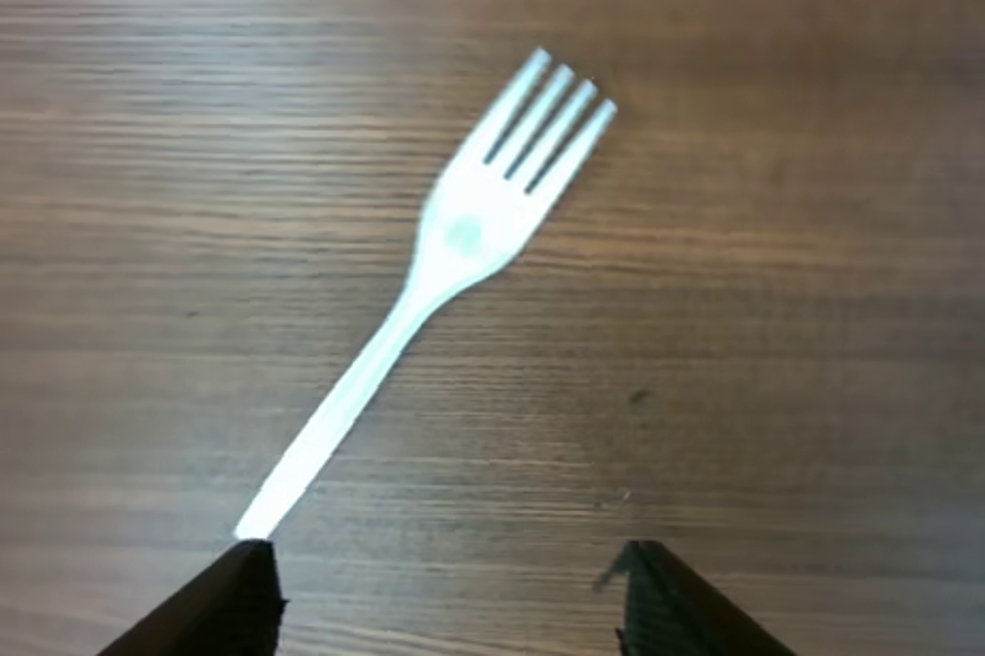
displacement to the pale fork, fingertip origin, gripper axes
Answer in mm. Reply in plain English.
Roughly 14 mm right, 31 mm up and 102 mm forward.

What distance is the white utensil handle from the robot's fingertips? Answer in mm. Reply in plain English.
113 mm away.

